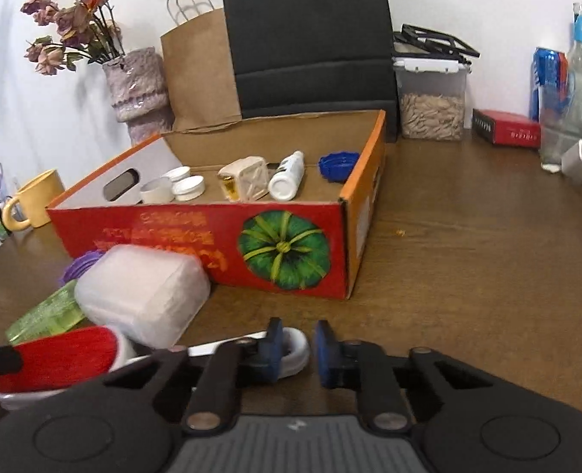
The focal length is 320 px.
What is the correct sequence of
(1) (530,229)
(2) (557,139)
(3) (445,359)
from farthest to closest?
(2) (557,139)
(1) (530,229)
(3) (445,359)

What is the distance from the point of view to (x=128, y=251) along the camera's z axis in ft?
0.71

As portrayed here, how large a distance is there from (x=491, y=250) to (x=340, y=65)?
0.33m

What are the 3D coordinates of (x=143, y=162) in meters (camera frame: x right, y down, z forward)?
(-0.208, -0.106, 0.407)

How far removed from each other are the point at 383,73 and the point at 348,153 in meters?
0.15

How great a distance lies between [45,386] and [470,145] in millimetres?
535

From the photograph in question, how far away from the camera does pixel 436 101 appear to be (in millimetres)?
397

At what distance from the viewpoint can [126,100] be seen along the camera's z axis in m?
0.56

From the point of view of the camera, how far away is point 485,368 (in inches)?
5.37

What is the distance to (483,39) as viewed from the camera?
38.1cm

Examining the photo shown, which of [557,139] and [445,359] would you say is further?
[557,139]

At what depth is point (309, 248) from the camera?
0.18 metres

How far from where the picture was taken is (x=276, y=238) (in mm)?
183

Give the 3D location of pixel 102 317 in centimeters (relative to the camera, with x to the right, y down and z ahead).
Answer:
(-12.0, 5.0, 17.3)

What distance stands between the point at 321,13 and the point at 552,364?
0.47 metres

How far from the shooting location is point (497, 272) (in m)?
0.19

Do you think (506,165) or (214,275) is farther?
(506,165)

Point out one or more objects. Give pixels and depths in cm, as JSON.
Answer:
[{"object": "red box", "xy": [212, 234], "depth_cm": 20.0}]
